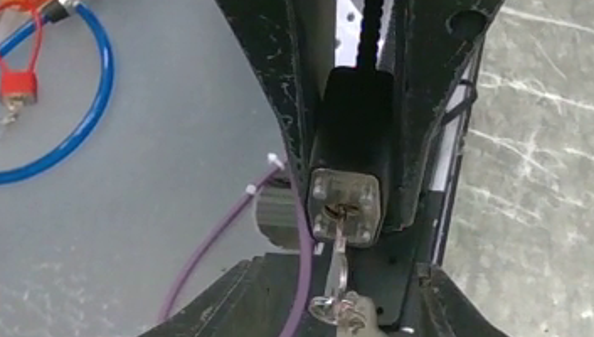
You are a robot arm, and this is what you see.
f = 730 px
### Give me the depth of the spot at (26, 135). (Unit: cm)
Approx. 72.7cm

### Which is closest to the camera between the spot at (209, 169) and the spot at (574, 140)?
The spot at (574, 140)

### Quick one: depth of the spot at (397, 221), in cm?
Approx. 20.2cm

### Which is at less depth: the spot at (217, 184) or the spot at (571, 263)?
The spot at (571, 263)

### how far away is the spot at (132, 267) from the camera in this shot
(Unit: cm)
Approx. 60.0cm

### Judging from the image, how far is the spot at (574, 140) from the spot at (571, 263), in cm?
Approx. 10.7cm

